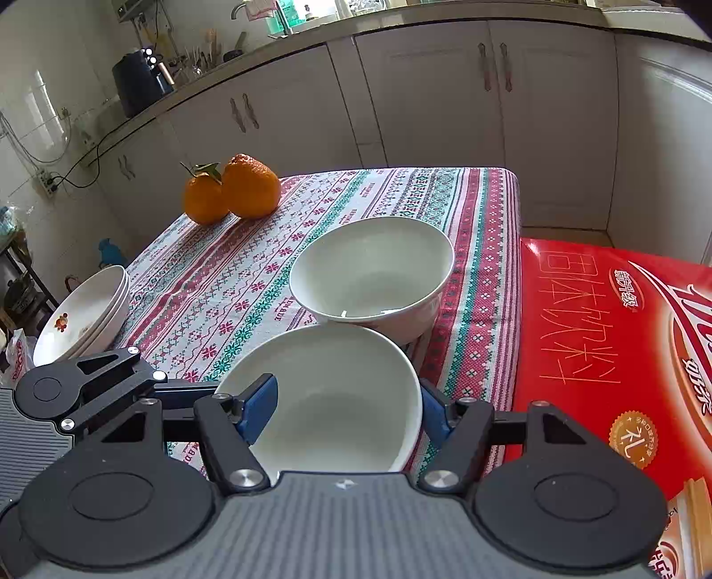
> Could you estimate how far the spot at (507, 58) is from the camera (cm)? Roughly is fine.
Roughly 62cm.
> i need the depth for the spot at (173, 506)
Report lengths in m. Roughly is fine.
Maybe 0.04m.
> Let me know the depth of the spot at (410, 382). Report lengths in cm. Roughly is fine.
14cm from the camera.
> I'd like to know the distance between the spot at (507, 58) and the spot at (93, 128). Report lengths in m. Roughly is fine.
Around 1.97m, point to point.
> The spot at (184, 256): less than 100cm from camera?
yes
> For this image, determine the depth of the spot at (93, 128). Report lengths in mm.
Approximately 1251mm.
